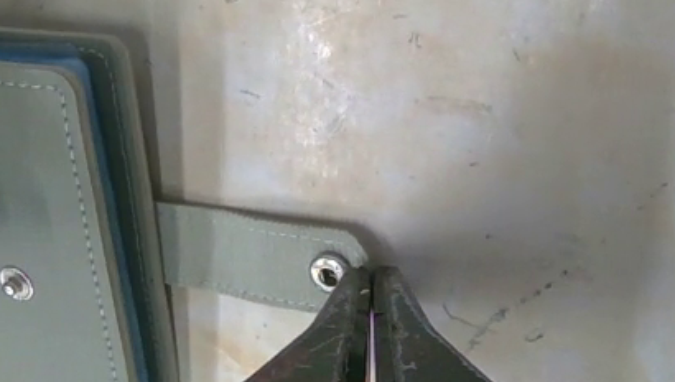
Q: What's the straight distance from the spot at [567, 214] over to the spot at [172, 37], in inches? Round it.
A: 4
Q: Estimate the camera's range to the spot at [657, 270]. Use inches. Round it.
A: 5
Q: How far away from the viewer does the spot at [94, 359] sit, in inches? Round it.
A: 7
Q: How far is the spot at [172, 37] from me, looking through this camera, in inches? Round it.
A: 6
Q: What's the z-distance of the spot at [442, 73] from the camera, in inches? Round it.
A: 5
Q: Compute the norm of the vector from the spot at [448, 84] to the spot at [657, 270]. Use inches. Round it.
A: 2
